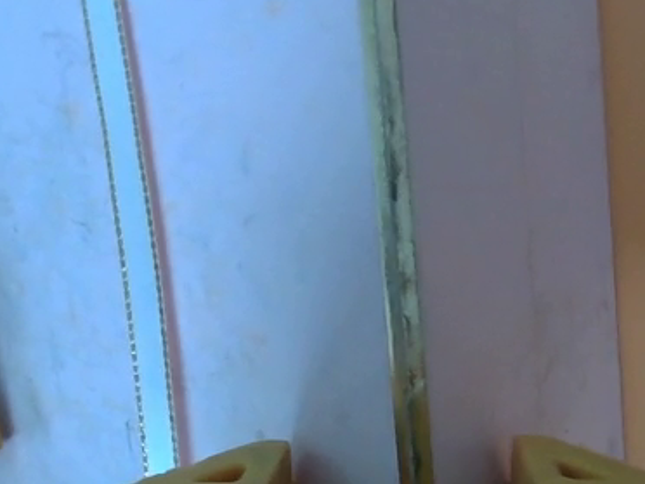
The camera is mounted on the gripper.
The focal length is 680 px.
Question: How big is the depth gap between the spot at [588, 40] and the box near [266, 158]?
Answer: approximately 2.8 centimeters

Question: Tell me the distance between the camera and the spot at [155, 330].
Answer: approximately 11.4 centimeters

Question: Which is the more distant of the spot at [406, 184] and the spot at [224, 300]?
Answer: the spot at [224, 300]

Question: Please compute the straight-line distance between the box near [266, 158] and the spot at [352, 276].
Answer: approximately 2.0 centimeters

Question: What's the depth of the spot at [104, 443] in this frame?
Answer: approximately 13.0 centimeters

